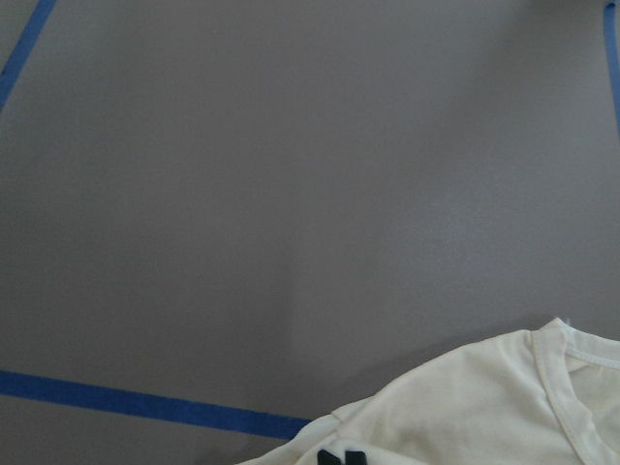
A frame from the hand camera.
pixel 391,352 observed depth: 233 mm
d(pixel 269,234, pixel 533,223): 161 mm
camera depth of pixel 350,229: 254 mm
